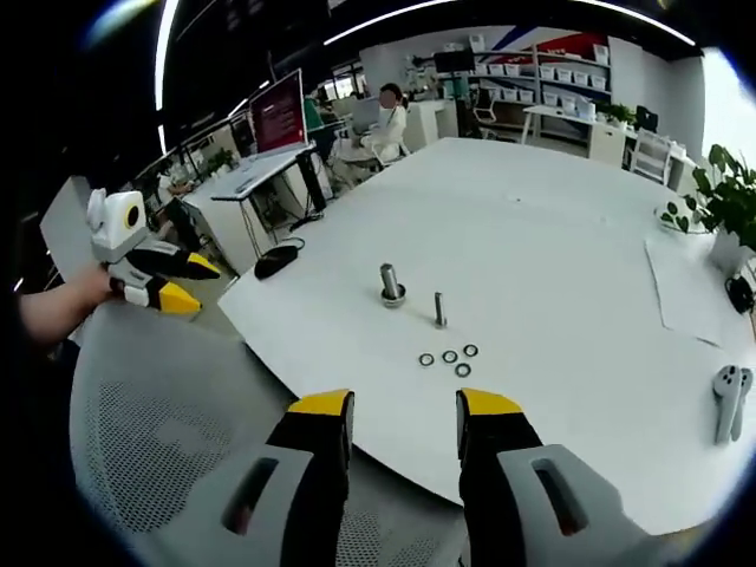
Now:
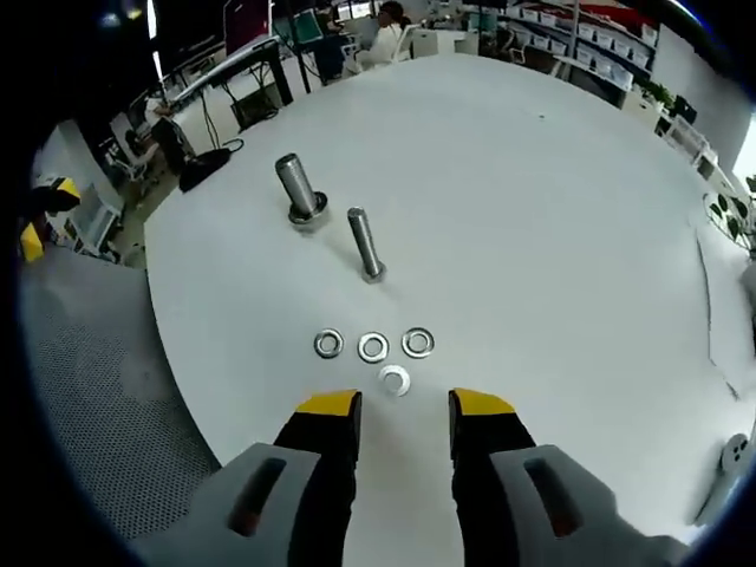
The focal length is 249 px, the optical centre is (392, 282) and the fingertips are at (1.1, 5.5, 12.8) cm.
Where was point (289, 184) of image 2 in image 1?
[387, 282]
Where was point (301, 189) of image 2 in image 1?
[393, 284]
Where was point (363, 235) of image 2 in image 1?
[440, 306]
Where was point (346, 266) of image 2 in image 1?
[424, 323]
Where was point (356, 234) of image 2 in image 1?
[437, 306]
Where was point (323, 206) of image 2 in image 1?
[403, 292]
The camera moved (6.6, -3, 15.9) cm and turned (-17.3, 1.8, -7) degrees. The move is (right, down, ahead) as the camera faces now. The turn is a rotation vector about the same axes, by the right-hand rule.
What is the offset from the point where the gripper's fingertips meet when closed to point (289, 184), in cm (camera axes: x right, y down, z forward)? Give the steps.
Same point in image 1: (387, 282)
Lens distortion: too large to triangulate
Depth ≈ 16.2 cm
Right of the camera ≈ -7.6 cm
Down from the camera ≈ -7.2 cm
Offset = (right, down, depth) - fingertips = (-7.6, -7.2, 16.2) - (1.1, 5.5, 12.8) = (-8.7, -12.7, 3.4) cm
Between the fingers? no
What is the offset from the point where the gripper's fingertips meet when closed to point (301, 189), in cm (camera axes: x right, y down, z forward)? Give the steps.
Same point in image 1: (393, 284)
Lens distortion: too large to triangulate
Depth ≈ 17.1 cm
Right of the camera ≈ -6.9 cm
Down from the camera ≈ -7.0 cm
Offset = (right, down, depth) - fingertips = (-6.9, -7.0, 17.1) - (1.1, 5.5, 12.8) = (-8.0, -12.5, 4.3) cm
Between the fingers? no
